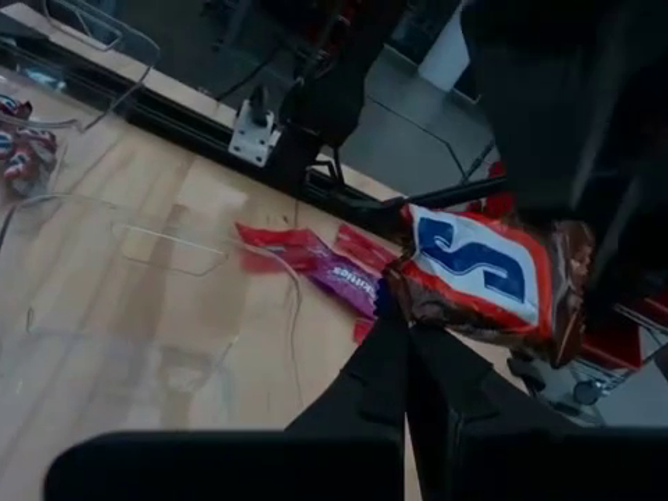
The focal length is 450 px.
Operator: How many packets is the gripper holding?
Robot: Just one
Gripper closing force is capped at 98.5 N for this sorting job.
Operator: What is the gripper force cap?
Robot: 98.5 N
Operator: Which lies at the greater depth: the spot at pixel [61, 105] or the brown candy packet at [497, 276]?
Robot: spot at pixel [61, 105]
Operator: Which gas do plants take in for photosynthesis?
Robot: Carbon dioxide
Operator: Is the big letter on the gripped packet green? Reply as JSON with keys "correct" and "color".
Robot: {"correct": false, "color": "blue"}
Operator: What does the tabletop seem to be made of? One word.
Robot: Wood
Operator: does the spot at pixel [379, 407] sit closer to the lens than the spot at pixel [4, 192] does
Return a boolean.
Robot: true
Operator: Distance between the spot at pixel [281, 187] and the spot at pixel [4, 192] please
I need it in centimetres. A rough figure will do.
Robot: 31
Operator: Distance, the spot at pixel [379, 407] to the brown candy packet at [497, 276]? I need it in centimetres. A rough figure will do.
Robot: 5
